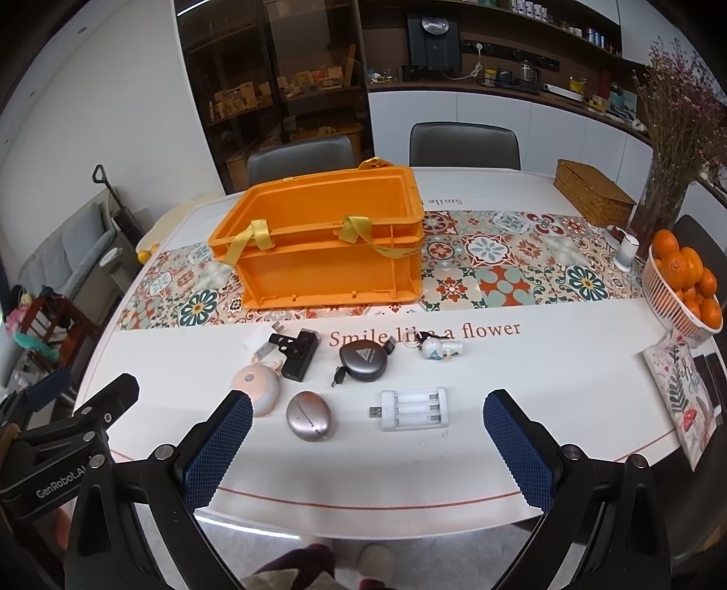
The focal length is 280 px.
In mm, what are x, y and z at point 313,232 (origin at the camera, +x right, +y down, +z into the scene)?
(-67, -98, 329)

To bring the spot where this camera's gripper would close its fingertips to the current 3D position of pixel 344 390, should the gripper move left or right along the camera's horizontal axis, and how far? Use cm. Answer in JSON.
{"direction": "left", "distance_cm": 3.1}

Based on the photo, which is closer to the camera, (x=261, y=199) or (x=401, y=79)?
(x=261, y=199)

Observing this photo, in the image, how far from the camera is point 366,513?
0.239m

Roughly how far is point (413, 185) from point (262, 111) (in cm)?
146.1

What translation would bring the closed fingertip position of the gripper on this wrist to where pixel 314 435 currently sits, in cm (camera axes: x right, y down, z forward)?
(-6.0, 10.0, 15.7)

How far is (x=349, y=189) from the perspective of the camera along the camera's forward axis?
45.4 cm

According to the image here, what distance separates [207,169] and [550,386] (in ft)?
6.697

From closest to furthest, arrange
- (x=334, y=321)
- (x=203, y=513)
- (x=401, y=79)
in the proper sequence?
(x=203, y=513)
(x=334, y=321)
(x=401, y=79)

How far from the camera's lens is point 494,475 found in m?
0.247

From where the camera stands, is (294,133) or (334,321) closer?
(334,321)

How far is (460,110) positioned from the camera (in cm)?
96.9

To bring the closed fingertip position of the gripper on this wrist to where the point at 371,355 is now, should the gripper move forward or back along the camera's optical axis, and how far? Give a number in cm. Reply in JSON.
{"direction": "forward", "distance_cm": 20.7}

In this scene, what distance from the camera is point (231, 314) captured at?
17.69 inches

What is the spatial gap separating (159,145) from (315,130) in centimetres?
111.7

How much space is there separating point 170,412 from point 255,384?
0.175m

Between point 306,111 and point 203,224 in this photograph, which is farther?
point 306,111

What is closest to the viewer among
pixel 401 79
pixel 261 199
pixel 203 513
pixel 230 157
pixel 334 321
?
pixel 203 513

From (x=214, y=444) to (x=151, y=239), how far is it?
6.005 feet

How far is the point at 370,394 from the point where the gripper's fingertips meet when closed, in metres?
0.213

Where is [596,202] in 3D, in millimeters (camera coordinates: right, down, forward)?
(575, -279, 489)

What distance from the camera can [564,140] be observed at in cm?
99.3

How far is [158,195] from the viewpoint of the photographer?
1532 mm

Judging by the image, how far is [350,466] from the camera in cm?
27.6

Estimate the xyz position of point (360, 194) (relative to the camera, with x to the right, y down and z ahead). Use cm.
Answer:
(-1.4, -20.7, 46.1)

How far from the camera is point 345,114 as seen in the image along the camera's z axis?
1.394m

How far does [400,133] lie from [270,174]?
0.637 metres
